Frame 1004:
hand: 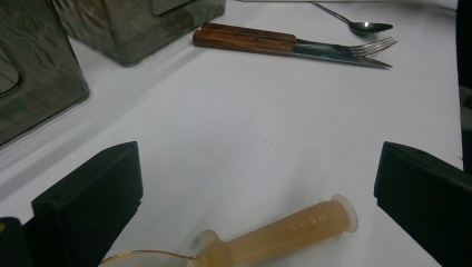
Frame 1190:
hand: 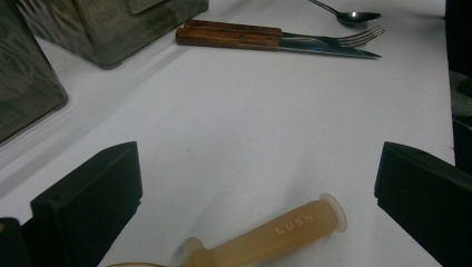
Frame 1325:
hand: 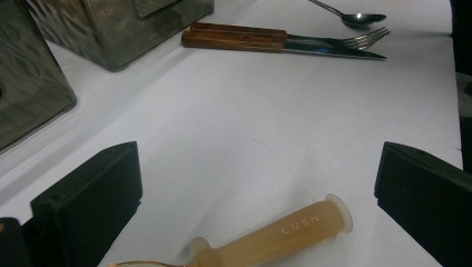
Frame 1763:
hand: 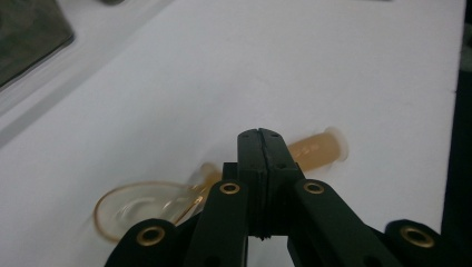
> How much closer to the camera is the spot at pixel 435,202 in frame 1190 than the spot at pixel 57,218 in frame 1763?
5.4 centimetres
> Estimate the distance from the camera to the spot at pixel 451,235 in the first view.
roughly 6.4 centimetres
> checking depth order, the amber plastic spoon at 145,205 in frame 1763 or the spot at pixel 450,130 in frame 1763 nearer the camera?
the amber plastic spoon at 145,205 in frame 1763
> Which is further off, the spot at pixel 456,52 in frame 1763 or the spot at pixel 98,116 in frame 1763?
the spot at pixel 456,52 in frame 1763
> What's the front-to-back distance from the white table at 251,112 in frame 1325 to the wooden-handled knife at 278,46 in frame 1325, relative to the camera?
roughly 4.8 centimetres
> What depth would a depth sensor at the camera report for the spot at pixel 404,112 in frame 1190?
roughly 20.1 centimetres
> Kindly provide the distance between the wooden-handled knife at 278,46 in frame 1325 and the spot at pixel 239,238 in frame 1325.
roughly 18.3 centimetres
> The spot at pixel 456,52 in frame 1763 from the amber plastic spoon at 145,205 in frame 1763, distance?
roughly 27.5 centimetres
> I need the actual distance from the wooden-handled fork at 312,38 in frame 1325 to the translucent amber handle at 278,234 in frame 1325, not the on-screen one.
roughly 20.9 centimetres
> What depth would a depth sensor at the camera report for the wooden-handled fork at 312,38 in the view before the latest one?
roughly 25.2 centimetres
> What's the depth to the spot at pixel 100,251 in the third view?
roughly 6.2 centimetres
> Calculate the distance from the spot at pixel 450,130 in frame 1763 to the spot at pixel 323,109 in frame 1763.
roughly 9.2 centimetres
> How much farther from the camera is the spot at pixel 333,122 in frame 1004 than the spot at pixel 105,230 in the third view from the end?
12.8 centimetres
